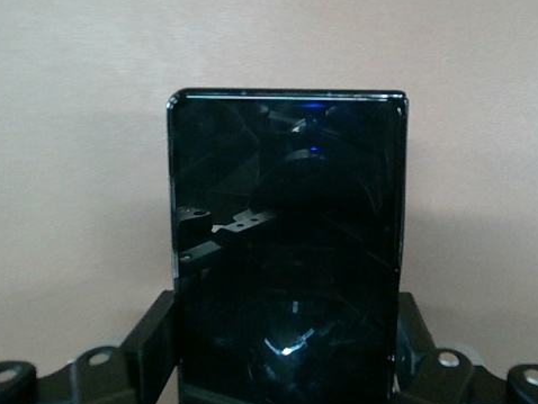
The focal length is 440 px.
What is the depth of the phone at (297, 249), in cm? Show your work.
True span ≈ 7.0 cm
Edges: (173, 248), (400, 250)
Span in pixels = sqrt((400 - 173)^2 + (250 - 248)^2) = 227 px
Depth = focal length * true span / span in pixels = 440 * 7.0 / 227 = 13.6 cm
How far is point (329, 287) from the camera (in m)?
0.136
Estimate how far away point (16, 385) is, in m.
0.101
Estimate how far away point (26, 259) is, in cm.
18.1
